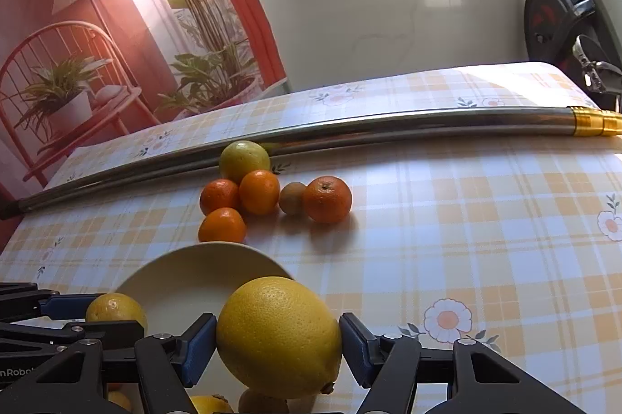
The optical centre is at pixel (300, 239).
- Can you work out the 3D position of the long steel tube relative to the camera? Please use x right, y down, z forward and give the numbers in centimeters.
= [-8.7, -9.1, 35.7]
